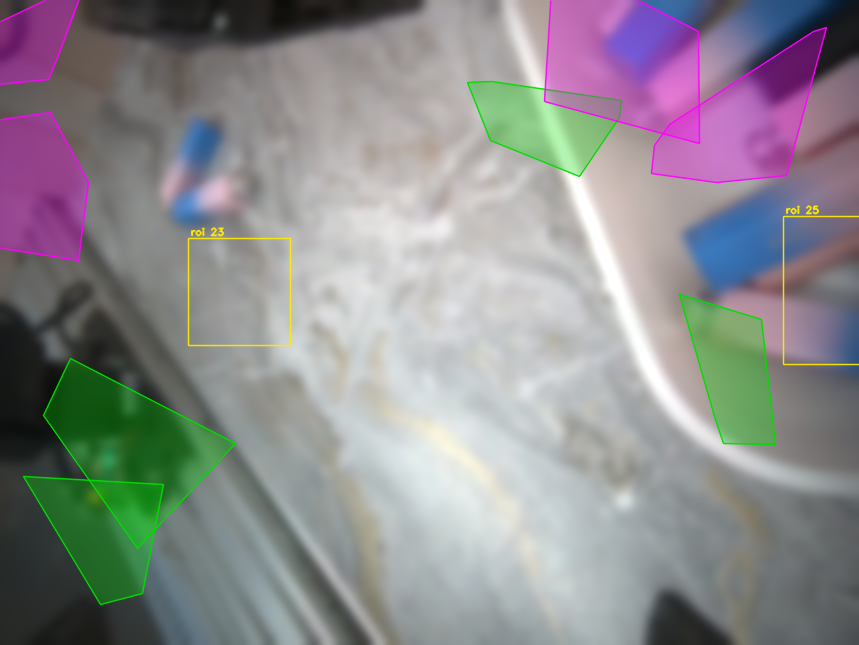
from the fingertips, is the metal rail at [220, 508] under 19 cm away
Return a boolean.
false
